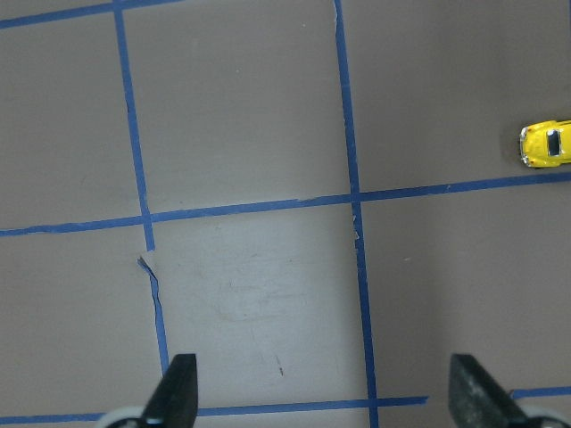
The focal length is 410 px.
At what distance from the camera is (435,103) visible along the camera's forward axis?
0.452 metres

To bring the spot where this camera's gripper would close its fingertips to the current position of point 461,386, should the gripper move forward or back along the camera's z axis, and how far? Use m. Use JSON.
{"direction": "back", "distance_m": 0.026}

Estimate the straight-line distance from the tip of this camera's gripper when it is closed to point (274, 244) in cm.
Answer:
32.0

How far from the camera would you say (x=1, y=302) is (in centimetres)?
50.6

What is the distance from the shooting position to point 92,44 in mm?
471

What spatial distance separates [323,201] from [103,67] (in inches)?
11.60

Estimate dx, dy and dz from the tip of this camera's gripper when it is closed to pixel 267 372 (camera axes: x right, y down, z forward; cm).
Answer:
(-3.8, 13.1, 33.2)

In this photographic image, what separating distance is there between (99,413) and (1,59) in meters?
0.442

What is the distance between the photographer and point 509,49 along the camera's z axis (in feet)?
1.448

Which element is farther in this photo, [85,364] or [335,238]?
[85,364]

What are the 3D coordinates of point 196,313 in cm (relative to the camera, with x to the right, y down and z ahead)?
(-11.1, 11.9, 49.2)

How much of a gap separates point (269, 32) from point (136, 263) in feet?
1.010

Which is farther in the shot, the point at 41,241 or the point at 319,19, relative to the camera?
the point at 41,241

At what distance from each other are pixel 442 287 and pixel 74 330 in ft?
1.452

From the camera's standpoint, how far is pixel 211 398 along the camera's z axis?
500 millimetres

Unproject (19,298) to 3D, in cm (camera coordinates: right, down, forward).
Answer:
(-33.2, 10.4, 50.4)

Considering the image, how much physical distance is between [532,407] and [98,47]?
2.127ft

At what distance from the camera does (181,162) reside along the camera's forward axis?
477 millimetres

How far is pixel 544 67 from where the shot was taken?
44.1 centimetres

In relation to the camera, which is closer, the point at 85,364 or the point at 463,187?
the point at 463,187

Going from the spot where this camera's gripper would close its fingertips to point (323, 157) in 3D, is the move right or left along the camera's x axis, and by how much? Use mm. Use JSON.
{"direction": "right", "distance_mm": 26}

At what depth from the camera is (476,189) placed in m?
0.457

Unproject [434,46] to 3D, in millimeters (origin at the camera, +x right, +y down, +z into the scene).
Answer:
(157, -181, 447)

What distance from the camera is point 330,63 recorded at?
45.5 centimetres

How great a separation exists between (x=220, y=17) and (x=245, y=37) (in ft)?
0.118
